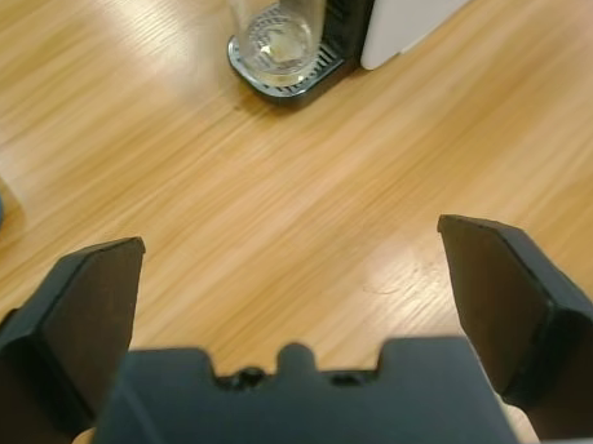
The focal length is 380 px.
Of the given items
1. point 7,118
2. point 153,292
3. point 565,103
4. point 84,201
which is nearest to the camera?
point 153,292

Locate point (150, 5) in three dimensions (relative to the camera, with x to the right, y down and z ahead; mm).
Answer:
(-140, -205, 389)

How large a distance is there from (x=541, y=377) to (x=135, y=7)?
17.33 inches

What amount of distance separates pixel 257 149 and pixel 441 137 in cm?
16.0

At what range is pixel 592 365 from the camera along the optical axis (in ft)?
0.222

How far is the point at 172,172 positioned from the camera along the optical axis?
32.4cm

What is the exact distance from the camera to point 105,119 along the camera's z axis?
340mm

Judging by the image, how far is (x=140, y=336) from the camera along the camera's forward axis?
273mm

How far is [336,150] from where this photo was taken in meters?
0.339

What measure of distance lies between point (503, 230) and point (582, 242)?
285 mm

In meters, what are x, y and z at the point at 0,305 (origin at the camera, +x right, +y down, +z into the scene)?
(-0.221, 0.062, 0.276)

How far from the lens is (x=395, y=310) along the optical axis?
0.288 meters

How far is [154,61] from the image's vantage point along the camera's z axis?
1.197 feet

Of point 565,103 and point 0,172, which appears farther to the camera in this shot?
point 565,103

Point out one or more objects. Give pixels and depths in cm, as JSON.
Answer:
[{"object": "coffee", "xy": [278, 48], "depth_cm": 29.5}]

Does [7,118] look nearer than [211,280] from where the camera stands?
No

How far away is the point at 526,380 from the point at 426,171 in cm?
27.2

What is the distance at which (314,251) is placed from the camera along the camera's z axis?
30.3 centimetres
